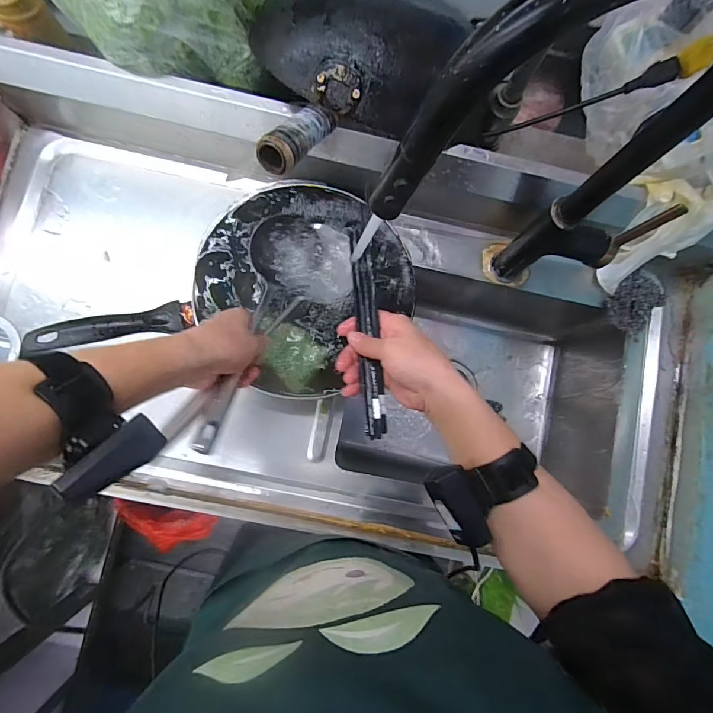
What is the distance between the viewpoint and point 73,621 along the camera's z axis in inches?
42.62

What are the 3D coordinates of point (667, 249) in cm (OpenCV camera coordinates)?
(42.5, -14.6, 54.6)

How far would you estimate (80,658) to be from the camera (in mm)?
1083

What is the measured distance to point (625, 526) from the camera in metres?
0.573

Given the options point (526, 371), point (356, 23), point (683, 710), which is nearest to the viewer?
point (683, 710)

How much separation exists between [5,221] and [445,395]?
64.1 cm

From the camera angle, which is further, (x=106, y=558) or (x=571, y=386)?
(x=106, y=558)

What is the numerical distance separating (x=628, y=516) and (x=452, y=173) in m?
0.540

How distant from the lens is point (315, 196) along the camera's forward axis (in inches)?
20.75

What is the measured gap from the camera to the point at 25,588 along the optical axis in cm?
91.0

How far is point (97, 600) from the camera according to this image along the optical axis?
1143 millimetres

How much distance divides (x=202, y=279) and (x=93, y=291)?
0.585 feet

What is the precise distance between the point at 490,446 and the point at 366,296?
20.2 centimetres

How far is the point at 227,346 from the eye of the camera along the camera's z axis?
357 millimetres

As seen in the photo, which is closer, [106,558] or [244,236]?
[244,236]

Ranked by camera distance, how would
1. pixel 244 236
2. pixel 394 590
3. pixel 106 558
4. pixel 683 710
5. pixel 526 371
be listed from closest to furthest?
1. pixel 683 710
2. pixel 394 590
3. pixel 244 236
4. pixel 526 371
5. pixel 106 558

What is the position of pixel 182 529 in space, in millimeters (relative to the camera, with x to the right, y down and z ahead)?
(-428, 424, 981)

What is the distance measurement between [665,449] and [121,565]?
1.407 m

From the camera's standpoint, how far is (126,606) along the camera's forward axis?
3.913 ft

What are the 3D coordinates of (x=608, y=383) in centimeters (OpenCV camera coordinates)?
(39.7, 4.2, 63.0)

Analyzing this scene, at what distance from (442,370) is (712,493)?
0.440 m

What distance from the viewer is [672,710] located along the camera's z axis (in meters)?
0.194
